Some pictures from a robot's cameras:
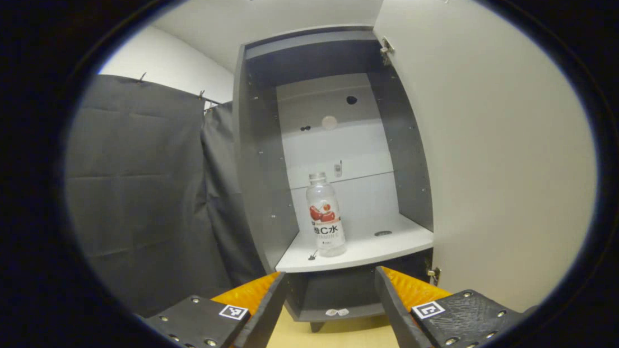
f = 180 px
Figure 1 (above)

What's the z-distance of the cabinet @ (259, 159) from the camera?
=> Approximately 41.8 cm
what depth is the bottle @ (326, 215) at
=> Approximately 36.3 cm
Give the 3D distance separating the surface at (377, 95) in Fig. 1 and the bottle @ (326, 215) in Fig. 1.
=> Approximately 51.0 cm
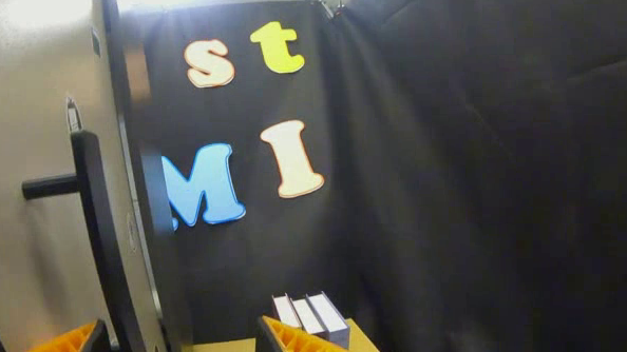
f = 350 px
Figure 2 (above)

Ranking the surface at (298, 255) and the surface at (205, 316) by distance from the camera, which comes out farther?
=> The surface at (298, 255)
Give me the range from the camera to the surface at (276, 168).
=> Approximately 117.1 cm
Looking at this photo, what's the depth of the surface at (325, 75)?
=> Approximately 133.5 cm
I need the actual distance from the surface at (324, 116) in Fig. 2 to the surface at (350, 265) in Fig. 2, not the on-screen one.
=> Approximately 61.5 cm
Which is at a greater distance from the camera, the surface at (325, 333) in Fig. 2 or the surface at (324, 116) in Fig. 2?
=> The surface at (324, 116) in Fig. 2
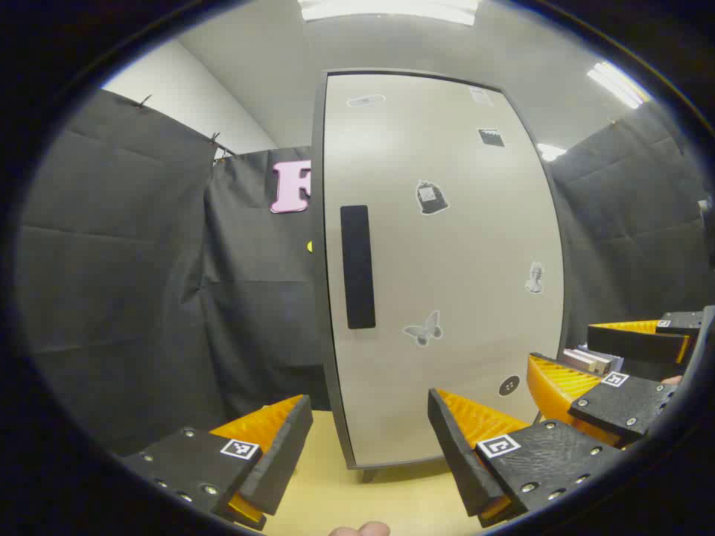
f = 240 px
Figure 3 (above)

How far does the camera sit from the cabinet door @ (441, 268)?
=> Approximately 28.9 cm
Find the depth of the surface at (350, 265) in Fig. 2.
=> Approximately 115.1 cm
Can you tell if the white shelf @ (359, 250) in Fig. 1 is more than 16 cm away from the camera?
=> Yep
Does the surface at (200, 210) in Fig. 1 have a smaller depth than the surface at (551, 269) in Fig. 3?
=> Nope
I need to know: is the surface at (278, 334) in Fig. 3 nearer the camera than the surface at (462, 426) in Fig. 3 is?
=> Nope
